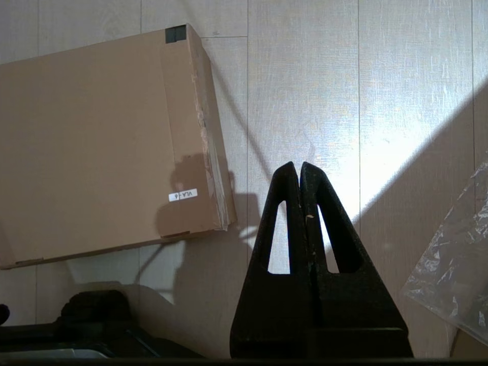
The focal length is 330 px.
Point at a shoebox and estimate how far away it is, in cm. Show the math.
Position in the image: (92, 147)
Edges: (77, 48), (114, 249)
Size in the image = √((114 − 77)² + (249 − 48)²) = 204 px
Actual size ≈ 29.9 cm
Depth = focal length × actual size ÷ size in the image = 330 × 29.9 ÷ 204 = 48.4 cm
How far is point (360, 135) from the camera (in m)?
0.571
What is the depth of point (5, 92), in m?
0.483
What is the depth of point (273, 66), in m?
0.587
